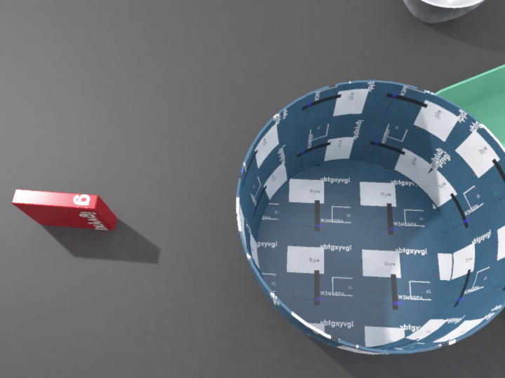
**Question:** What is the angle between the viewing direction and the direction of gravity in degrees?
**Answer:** about 23 deg

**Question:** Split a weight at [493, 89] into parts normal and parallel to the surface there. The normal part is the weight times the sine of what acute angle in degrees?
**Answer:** about 0 deg

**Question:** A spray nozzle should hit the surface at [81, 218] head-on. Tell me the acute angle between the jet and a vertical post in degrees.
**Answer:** about 90 deg

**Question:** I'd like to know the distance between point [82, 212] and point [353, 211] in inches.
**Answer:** about 9.7 inches

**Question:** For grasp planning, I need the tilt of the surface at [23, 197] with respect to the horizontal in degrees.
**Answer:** about 0 deg

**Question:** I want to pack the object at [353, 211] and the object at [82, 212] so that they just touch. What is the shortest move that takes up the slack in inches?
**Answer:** about 5.0 inches

